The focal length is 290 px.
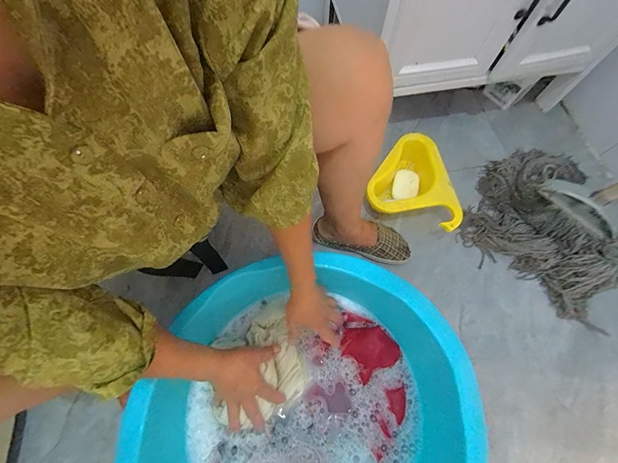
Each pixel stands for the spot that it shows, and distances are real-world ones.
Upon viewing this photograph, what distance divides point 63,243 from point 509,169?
86.0cm

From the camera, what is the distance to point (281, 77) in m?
0.231

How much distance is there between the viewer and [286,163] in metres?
0.293

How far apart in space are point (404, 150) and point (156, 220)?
0.651 m

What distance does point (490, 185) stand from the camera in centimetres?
74.0

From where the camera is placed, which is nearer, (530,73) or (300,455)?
(300,455)

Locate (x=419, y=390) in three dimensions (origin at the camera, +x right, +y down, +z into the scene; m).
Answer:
(0.190, 0.275, 0.504)

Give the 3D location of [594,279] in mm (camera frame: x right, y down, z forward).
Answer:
(622, 104, 634)

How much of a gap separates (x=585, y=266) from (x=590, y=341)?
0.161 m

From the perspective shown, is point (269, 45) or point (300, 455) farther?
point (300, 455)

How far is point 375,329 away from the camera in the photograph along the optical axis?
0.531 metres

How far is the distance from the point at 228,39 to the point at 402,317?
1.428 ft

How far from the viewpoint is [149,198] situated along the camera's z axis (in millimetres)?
237

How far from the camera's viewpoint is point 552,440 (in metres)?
0.556

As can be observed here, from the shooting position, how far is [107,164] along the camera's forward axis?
0.199 metres

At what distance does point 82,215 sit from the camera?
193mm

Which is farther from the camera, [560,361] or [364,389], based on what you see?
[560,361]

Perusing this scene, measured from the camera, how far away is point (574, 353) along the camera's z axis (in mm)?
616

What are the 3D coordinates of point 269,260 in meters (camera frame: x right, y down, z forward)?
(-0.065, 0.048, 0.478)

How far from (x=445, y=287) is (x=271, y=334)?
41.0 centimetres

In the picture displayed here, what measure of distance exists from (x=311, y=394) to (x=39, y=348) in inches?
15.63

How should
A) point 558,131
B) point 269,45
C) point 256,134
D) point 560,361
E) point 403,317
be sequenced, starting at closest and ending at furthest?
point 269,45, point 256,134, point 403,317, point 560,361, point 558,131

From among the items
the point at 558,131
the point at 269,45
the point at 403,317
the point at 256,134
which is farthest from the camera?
the point at 558,131
